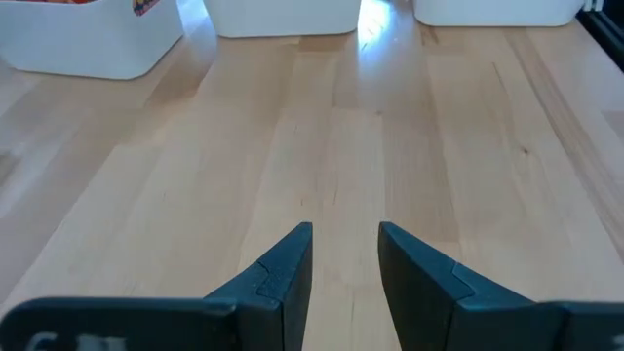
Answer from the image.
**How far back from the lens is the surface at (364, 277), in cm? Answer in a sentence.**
From where the picture was taken, the surface at (364, 277) is about 19.4 cm away.

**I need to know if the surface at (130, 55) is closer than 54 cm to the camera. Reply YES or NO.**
YES

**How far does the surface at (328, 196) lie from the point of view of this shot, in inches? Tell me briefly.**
The surface at (328, 196) is at a depth of 9.2 in.

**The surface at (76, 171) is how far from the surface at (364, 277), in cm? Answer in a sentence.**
The direct distance between the surface at (364, 277) and the surface at (76, 171) works out to 24.8 cm.

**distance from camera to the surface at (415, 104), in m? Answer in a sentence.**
The distance from the camera to the surface at (415, 104) is 0.294 m.

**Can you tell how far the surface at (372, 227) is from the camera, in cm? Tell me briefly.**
The depth of the surface at (372, 227) is 21.5 cm.

